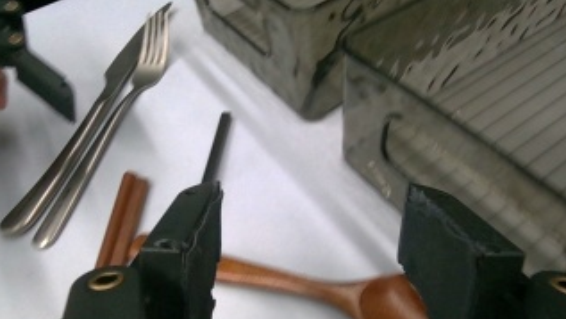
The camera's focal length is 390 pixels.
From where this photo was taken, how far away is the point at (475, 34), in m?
0.234 m.
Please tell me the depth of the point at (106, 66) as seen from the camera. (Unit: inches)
12.3 in.
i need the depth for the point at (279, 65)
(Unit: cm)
23.5 cm.
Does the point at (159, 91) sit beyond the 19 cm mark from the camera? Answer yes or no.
Yes.
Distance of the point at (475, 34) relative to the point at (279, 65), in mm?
116 mm.
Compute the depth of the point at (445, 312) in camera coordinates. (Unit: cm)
7.8 cm.
